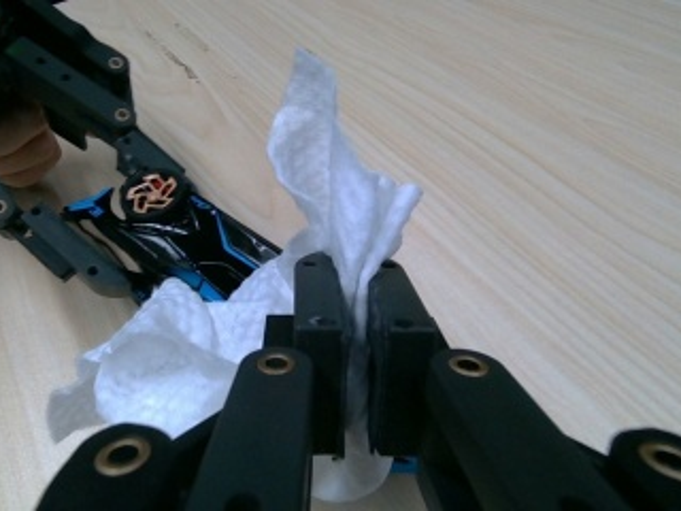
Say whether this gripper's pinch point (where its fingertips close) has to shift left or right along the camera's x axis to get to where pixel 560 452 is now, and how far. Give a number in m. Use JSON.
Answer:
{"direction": "right", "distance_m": 0.026}

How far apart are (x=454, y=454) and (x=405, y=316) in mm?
22

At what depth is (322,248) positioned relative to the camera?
0.10 m

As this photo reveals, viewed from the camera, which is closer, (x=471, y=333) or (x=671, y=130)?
(x=471, y=333)

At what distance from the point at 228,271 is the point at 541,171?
0.566ft

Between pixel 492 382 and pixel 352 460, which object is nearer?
pixel 492 382

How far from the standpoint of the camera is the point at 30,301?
19.8 cm

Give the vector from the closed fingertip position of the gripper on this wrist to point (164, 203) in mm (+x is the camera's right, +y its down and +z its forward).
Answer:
(-60, -25, 46)

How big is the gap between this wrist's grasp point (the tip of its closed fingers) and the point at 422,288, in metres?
0.10

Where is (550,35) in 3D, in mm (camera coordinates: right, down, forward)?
(145, -154, 335)

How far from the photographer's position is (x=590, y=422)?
0.550 feet

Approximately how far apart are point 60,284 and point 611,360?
23.3cm

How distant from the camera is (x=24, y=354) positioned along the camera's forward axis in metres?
0.18

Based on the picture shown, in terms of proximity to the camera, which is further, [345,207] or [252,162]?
[252,162]

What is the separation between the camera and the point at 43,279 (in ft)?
0.67

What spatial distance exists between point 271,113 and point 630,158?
0.20 meters

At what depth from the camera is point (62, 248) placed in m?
0.14

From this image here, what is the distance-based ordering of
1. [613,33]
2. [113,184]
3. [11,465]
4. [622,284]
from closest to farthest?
1. [11,465]
2. [622,284]
3. [113,184]
4. [613,33]

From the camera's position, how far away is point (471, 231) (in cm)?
22.2

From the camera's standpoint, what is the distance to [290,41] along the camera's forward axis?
340mm

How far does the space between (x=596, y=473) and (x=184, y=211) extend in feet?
0.47

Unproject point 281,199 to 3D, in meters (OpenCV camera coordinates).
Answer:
(-0.031, -0.029, 0.237)

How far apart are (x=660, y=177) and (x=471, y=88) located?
114 millimetres

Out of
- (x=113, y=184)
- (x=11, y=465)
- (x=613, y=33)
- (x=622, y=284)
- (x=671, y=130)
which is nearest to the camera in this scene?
(x=11, y=465)

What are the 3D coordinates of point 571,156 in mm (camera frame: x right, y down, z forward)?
(120, -52, 255)

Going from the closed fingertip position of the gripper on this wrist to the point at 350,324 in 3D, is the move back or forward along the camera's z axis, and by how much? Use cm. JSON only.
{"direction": "back", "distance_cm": 2.1}

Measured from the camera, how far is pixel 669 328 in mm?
191
